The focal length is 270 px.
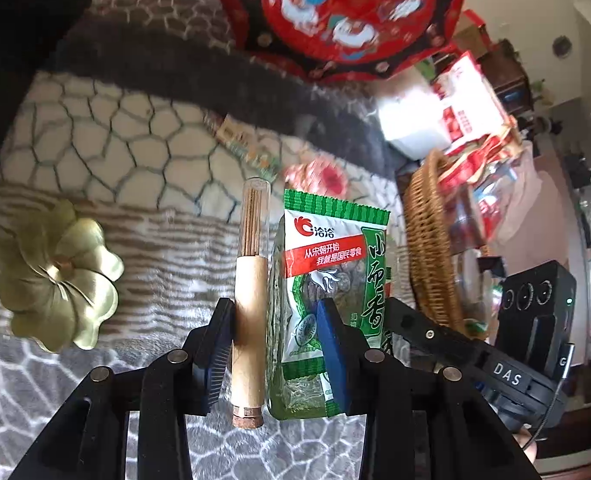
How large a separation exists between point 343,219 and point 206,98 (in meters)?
0.156

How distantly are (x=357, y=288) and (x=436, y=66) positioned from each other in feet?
1.909

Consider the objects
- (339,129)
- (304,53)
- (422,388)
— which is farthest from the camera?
(339,129)

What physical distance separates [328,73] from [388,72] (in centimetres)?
8.0

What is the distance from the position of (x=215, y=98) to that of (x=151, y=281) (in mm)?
162

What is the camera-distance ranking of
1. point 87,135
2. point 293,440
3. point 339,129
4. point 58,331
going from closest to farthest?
point 58,331
point 87,135
point 293,440
point 339,129

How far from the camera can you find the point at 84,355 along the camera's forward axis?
104mm

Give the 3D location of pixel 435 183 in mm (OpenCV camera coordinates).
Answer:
(185, -73, 310)

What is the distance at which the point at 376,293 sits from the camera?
158 millimetres

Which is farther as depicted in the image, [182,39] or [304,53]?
[304,53]

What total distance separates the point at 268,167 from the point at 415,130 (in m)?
0.286

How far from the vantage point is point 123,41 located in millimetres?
150

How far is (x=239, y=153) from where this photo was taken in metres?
0.204

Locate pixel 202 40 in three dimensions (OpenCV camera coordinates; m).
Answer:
(-0.091, -0.207, 0.207)

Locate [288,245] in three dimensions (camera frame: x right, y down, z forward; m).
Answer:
(-0.004, 0.003, 0.138)

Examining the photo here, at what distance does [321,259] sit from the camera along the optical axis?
143 mm

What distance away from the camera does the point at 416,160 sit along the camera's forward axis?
0.463 m

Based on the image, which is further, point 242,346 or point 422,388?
point 242,346

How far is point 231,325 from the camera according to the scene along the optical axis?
110 millimetres

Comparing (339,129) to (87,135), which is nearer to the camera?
(87,135)

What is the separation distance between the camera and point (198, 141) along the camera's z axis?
7.23 inches

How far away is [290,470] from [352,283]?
0.178 metres

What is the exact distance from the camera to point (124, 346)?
0.122 m
